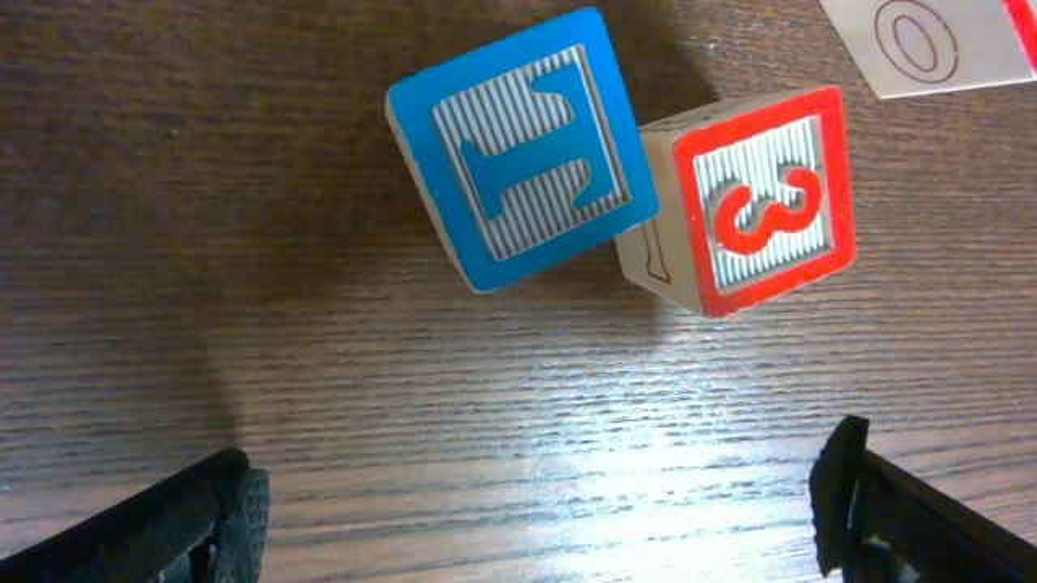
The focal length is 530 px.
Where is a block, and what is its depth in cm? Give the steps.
Location: (512, 122)
Edges: (486, 46), (570, 256)
Span in the image = √((570 - 486)² + (256 - 46)²) = 226 px
Actual span ≈ 3.0 cm
Distance = focal length · actual span / span in the image = 530 · 3.0 / 226 = 7.0 cm
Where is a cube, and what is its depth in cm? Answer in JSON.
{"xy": [930, 47], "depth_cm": 9.7}
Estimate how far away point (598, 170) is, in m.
0.074
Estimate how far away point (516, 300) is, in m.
0.109
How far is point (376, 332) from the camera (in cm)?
10.4
